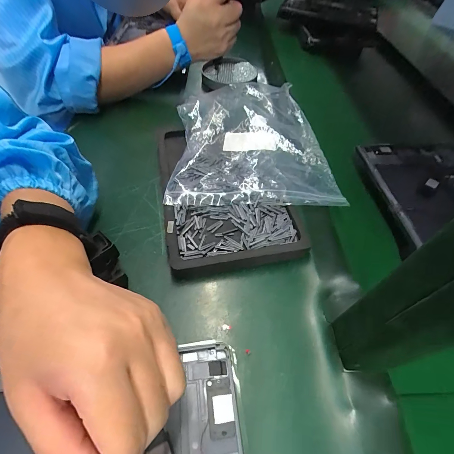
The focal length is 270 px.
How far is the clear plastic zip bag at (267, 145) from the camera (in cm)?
40.2
